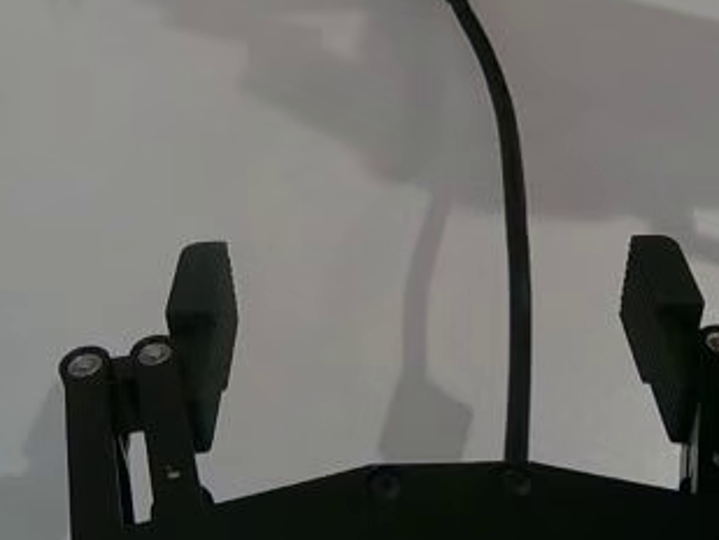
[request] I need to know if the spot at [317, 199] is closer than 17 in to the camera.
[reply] yes
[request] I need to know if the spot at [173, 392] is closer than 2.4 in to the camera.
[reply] no
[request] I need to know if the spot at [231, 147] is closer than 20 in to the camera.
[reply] yes
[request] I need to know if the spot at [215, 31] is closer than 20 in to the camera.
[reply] yes
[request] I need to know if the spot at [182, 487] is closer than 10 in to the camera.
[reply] yes
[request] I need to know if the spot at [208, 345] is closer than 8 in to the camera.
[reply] yes
